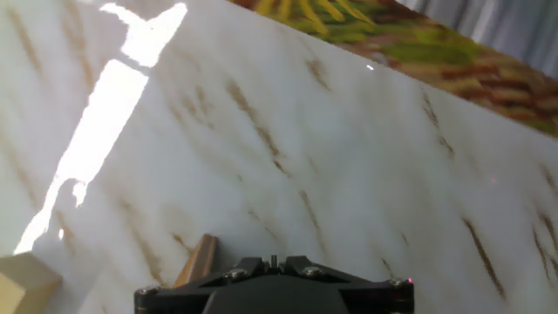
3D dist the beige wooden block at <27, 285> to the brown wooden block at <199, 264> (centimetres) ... 22
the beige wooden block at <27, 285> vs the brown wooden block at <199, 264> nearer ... brown wooden block
